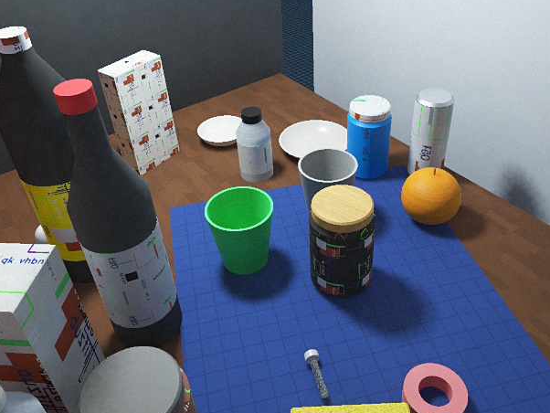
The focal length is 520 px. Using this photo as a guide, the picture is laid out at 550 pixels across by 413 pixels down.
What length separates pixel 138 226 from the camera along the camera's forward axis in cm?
48.9

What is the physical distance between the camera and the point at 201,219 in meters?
0.751

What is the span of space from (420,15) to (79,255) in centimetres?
65.4

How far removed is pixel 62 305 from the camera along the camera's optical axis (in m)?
0.470

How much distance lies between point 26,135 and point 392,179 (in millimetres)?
505

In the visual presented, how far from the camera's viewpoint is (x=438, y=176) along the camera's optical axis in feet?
2.219

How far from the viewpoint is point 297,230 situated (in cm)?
72.1

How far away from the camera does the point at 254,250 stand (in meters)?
0.635

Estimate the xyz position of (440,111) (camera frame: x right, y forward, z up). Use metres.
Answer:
(0.226, 0.704, 0.129)

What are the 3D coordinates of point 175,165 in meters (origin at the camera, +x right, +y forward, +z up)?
(-0.163, 0.864, 0.067)

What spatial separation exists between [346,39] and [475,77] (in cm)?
31.2

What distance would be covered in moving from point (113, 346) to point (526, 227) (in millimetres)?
546

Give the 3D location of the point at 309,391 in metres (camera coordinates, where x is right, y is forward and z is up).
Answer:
(0.035, 0.538, -0.186)

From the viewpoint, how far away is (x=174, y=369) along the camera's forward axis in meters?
0.438

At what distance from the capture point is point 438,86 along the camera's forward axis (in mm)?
898

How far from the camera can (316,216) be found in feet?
1.848
